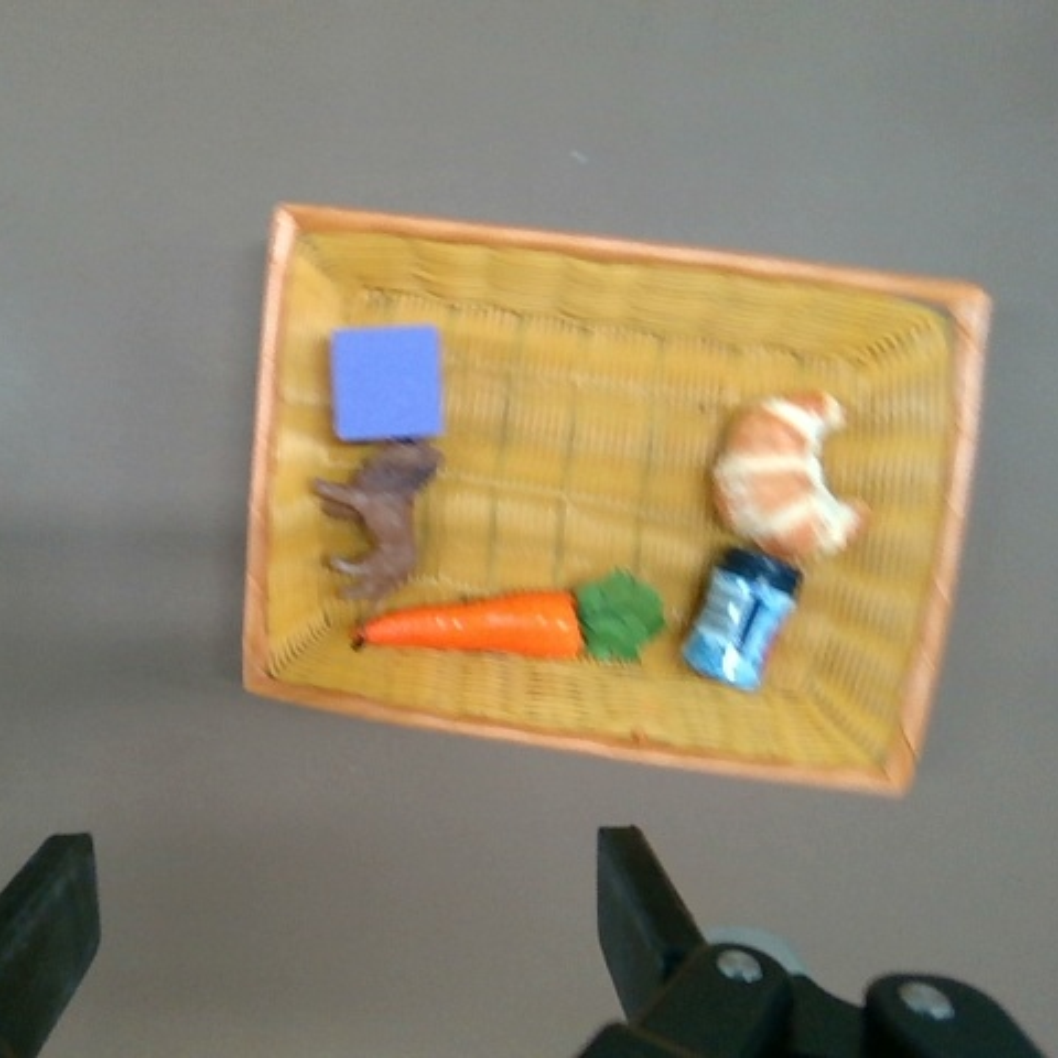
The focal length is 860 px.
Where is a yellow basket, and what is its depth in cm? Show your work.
Position in the image: (600, 364)
Edge pixels: (253, 454), (960, 542)
Span in the image = √((960 - 253)² + (542 - 454)²) = 712 px
Actual span ≈ 39.8 cm
Distance from the camera = focal length × actual span / span in the image = 860 × 39.8 / 712 = 48.1 cm
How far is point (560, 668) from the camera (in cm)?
53.8
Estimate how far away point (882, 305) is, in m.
0.46
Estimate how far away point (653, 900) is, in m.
0.12
